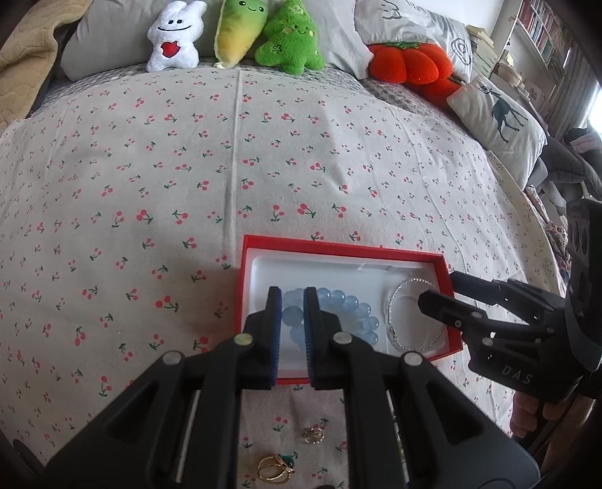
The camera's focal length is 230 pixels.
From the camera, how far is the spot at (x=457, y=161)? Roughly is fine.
14 inches
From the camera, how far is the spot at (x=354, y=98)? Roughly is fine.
14 inches
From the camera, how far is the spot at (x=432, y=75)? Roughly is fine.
19 inches
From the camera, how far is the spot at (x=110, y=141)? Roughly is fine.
8 inches
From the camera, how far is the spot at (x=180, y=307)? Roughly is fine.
6 inches
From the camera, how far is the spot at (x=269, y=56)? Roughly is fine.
15 inches
